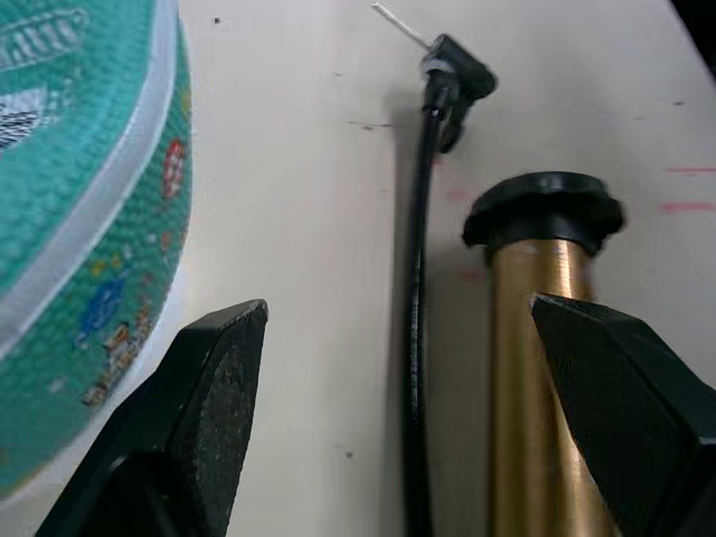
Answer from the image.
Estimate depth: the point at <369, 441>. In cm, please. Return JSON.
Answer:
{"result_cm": 12.0}
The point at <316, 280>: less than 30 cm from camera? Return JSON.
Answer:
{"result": true}
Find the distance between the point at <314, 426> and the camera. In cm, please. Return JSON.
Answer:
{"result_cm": 12.2}
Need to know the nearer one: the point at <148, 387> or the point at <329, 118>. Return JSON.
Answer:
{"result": "point at <148, 387>"}
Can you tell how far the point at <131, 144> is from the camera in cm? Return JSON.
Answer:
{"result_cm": 7.1}
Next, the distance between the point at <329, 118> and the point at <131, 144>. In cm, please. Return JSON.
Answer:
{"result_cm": 11.8}
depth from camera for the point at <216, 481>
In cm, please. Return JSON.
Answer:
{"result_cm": 6.6}
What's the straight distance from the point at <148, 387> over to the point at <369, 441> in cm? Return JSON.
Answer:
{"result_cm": 7.2}
